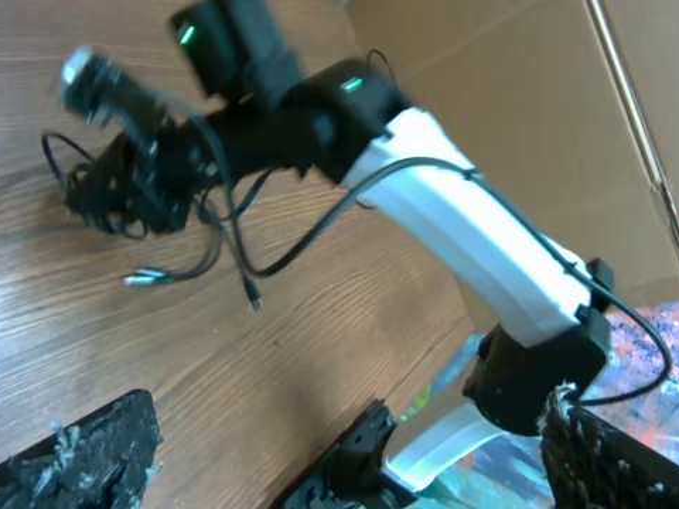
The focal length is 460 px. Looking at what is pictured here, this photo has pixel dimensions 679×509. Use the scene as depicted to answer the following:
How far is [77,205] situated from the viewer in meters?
0.404

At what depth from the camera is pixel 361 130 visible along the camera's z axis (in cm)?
28.8

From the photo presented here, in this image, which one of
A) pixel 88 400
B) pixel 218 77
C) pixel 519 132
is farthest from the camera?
pixel 519 132

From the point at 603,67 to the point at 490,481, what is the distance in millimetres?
1015

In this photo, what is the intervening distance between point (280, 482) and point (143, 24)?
63.6 cm

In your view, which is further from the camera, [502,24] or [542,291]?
[502,24]

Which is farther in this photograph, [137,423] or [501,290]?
[501,290]

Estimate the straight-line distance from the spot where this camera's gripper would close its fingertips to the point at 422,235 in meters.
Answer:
0.234

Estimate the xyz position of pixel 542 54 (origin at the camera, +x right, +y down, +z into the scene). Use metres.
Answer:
(0.368, -0.363, 0.814)

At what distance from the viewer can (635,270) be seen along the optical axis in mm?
830

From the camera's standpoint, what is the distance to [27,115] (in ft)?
1.622

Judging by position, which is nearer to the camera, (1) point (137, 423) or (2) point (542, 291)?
(1) point (137, 423)

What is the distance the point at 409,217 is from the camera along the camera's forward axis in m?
0.311

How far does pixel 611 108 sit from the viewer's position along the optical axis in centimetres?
77.7

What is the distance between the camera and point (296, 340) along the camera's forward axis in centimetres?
67.4

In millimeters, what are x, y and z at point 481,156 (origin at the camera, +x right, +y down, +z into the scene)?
(293, -202, 935)

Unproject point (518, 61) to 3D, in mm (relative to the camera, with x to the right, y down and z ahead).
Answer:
(334, -360, 842)

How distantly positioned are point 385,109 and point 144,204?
0.201 metres

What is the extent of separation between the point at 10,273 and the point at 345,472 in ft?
1.397

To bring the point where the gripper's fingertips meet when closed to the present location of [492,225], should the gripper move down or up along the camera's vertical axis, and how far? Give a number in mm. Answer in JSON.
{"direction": "up", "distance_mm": 53}

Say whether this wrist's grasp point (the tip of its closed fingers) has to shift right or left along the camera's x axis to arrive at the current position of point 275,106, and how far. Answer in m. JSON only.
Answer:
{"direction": "left", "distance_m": 0.046}

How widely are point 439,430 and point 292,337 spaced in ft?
0.957

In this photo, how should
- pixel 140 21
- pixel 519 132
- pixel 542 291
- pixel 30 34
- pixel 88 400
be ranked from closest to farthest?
pixel 542 291 → pixel 88 400 → pixel 30 34 → pixel 140 21 → pixel 519 132

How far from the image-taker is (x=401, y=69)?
3.222 feet

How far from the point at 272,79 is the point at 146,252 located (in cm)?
31.6

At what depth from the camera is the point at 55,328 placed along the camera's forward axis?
1.514 feet

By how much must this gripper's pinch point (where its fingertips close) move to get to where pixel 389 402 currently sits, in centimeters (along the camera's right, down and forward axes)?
(8.4, 21.9, 68.8)
